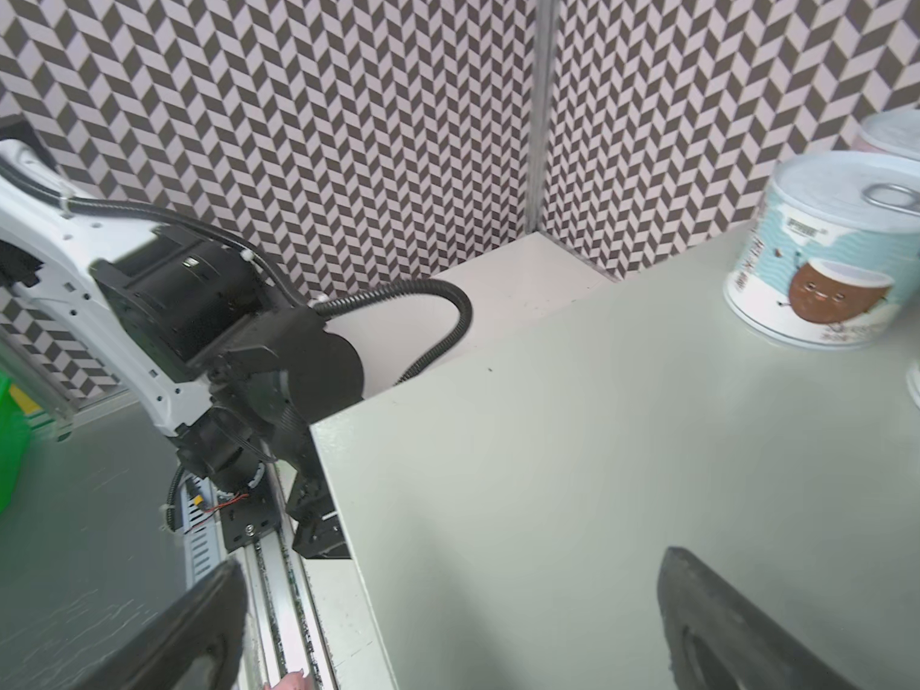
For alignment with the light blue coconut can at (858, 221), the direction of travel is right.
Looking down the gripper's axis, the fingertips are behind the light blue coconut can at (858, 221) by ten centimetres.
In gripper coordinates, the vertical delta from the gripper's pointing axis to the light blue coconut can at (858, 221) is six centimetres up.
